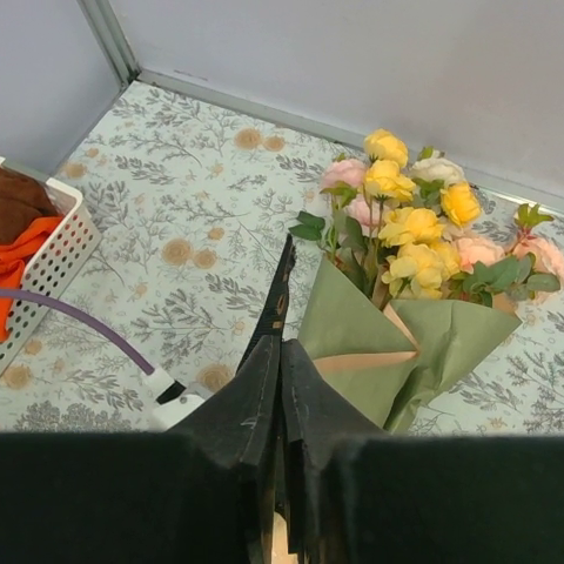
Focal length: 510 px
Measure how far the bouquet at [418, 284] is from the gripper's fingertips. approximately 40.3 cm
